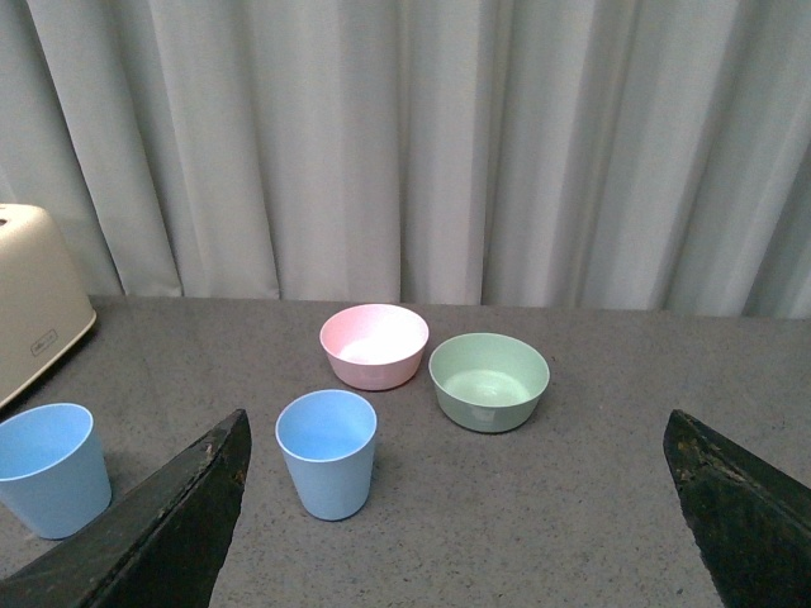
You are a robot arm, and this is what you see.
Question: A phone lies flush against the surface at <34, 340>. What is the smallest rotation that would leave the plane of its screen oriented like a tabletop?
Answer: 88 degrees.

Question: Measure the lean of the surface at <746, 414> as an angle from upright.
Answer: 90 degrees.

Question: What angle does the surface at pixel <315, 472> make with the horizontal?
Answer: 82 degrees.

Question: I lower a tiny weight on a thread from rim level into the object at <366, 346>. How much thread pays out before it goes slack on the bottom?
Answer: 46 mm.

